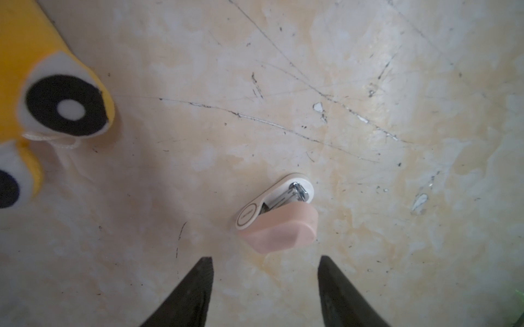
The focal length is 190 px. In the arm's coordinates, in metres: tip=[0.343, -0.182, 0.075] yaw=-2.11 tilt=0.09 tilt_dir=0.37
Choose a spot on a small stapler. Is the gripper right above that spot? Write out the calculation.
Small stapler: at (276, 212)
Where the gripper would land: (267, 220)
Offset right in the picture ≈ 0.006 m
Offset up in the picture ≈ 0.004 m
Picture right, in the arm's axes = (cos(yaw), sin(yaw)) = (cos(-2.11), sin(-2.11)) = (-0.513, -0.858)
Picture up, in the arm's axes = (-sin(yaw), cos(yaw)) = (0.858, -0.513)
Move = offset right * picture right + offset up * picture up = 0.006 * (-0.513, -0.858) + 0.004 * (0.858, -0.513) = (0.000, -0.007) m
Goal = tip + move = (0.343, -0.182) + (0.000, -0.007) = (0.343, -0.189) m
Distance to move = sqrt(0.000^2 + (-0.007)^2) = 0.007 m
Lined up (within 0.02 m)? 0.007 < 0.02, so yes
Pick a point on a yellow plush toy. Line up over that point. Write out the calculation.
Yellow plush toy: at (57, 99)
Where the gripper would land: (267, 220)
Offset right in the picture ≈ -0.102 m
Offset up in the picture ≈ 0.074 m
Picture right, in the arm's axes = (cos(yaw), sin(yaw)) = (cos(-2.11), sin(-2.11)) = (-0.513, -0.858)
Picture up, in the arm's axes = (-sin(yaw), cos(yaw)) = (0.858, -0.513)
Move = offset right * picture right + offset up * picture up = -0.102 * (-0.513, -0.858) + 0.074 * (0.858, -0.513) = (0.116, 0.050) m
Goal = tip + move = (0.343, -0.182) + (0.116, 0.050) = (0.459, -0.132) m
Distance to move = sqrt(0.116^2 + 0.050^2) = 0.126 m
Lined up before the move (within 0.02 m)? 0.126 >= 0.02, so no
